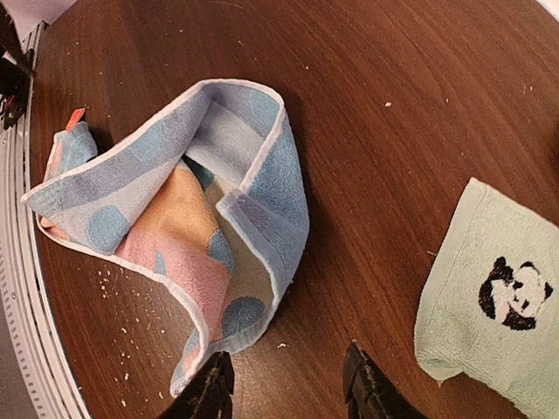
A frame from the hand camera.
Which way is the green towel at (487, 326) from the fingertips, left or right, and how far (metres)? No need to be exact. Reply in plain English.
Seen from the wrist camera, the green towel at (487, 326) is offset from the fingertips by 0.13 metres to the right.
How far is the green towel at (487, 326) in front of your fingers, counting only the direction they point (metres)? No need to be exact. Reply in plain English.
Along the tool axis, the green towel at (487, 326) sits beyond the tool tip by 0.04 metres.
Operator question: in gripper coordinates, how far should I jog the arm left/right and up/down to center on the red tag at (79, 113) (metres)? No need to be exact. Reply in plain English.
The sideways and vertical offset from the gripper's axis to the red tag at (79, 113) is 0.26 metres to the left and 0.08 metres up.
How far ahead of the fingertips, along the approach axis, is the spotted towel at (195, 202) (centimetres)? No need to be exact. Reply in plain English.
Counting only the direction the gripper points, the spotted towel at (195, 202) is ahead of the jaw tips by 14 centimetres.
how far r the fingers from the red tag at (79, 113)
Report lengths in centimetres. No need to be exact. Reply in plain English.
The gap between the jaw tips and the red tag at (79, 113) is about 37 centimetres.
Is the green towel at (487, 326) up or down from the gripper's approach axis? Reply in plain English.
To aim directly at the green towel at (487, 326), the end effector must shift, in its own frame, down.
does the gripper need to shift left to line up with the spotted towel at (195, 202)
Yes
